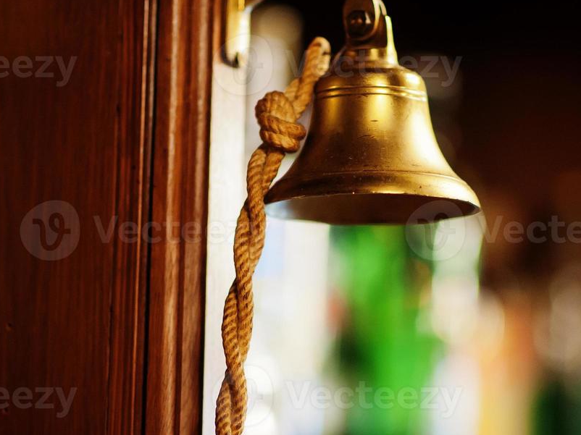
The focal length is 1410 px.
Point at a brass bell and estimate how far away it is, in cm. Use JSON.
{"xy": [351, 109], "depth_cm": 74.4}
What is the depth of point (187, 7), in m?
0.73
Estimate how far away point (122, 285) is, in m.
0.71
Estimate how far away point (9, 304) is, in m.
0.72
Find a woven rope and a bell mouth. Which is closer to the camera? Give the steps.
Woven rope: pixel (238, 323), depth ≈ 70.2 cm
Bell mouth: pixel (373, 200), depth ≈ 83.7 cm
Comparison: 70.2 < 83.7
Closer to the camera: woven rope
